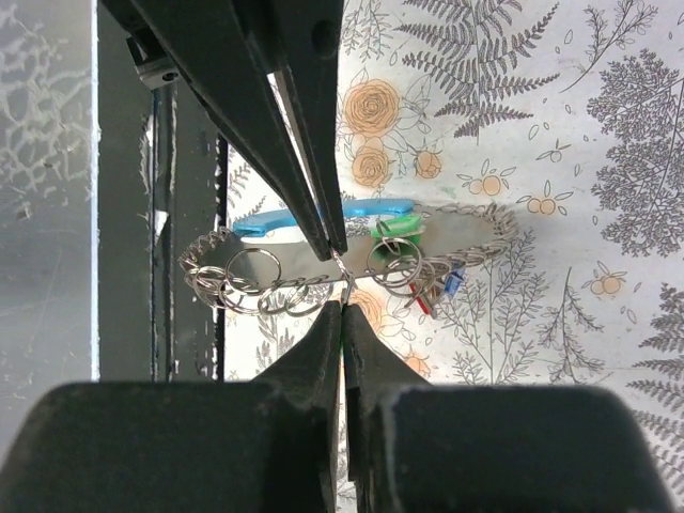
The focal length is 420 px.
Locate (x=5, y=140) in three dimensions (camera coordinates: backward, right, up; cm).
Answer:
(-39.3, -32.3, 11.5)

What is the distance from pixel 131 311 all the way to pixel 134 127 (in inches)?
6.11

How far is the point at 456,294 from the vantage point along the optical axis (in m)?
0.282

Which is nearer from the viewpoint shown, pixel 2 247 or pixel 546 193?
pixel 546 193

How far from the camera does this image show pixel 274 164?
12.9cm

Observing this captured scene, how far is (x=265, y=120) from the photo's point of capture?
0.393 feet

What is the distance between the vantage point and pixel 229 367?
1.099ft

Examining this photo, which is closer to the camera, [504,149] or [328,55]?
[328,55]

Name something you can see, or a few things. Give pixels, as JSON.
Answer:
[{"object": "thin silver link", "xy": [344, 276]}]

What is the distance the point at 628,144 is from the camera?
0.248 meters

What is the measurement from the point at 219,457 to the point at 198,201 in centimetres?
33.0

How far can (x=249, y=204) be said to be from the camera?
324 mm

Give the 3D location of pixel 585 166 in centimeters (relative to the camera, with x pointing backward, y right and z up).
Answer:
(-25.6, 14.8, 5.9)

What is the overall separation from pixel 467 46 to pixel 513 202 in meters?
0.107

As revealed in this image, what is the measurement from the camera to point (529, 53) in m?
0.262

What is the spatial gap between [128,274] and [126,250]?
0.066 feet

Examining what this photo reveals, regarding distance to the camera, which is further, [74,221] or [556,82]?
[74,221]

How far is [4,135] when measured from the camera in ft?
1.289
